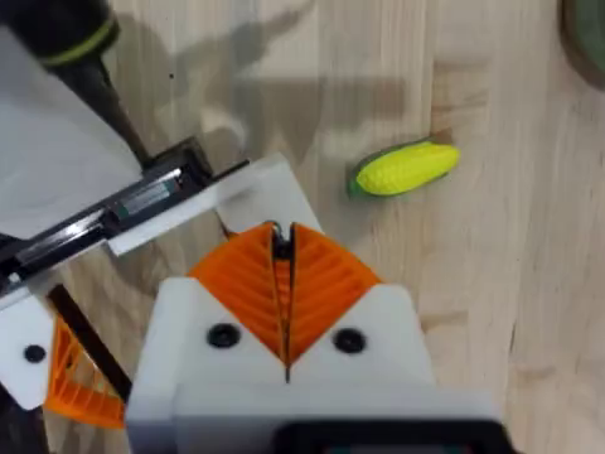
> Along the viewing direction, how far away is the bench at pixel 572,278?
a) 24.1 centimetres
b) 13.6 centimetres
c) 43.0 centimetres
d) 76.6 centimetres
c
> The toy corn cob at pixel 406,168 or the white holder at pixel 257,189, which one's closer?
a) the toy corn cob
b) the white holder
b
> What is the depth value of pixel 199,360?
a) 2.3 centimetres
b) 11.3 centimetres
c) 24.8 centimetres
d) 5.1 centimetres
b
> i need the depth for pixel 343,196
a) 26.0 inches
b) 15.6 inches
b
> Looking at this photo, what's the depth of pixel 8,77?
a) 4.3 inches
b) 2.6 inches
a
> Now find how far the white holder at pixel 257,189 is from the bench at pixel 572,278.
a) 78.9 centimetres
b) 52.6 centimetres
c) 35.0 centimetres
c
